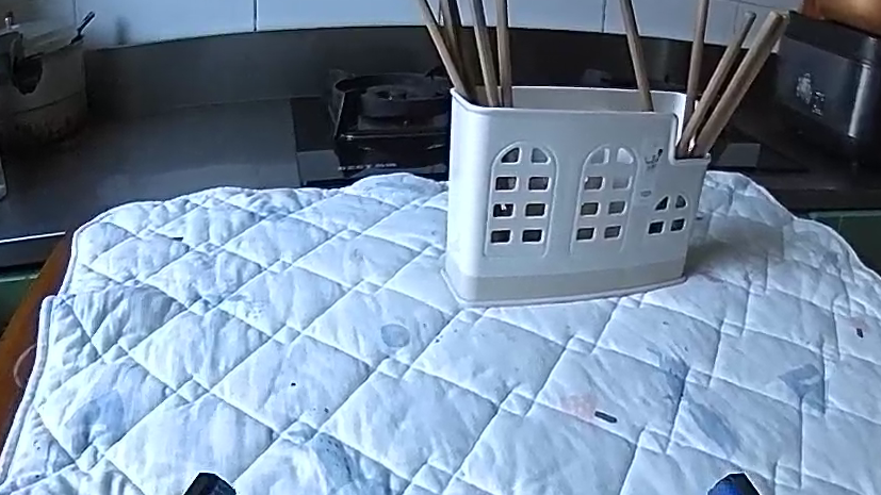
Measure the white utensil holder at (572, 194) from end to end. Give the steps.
True size: about 15.8 cm
Edge pixels: (575, 298), (579, 87)
Size in pixels = sqrt((579 - 575)^2 + (298 - 87)^2) = 211 px
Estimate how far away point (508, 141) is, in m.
0.408
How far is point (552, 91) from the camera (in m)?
0.461
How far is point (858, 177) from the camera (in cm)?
93.1
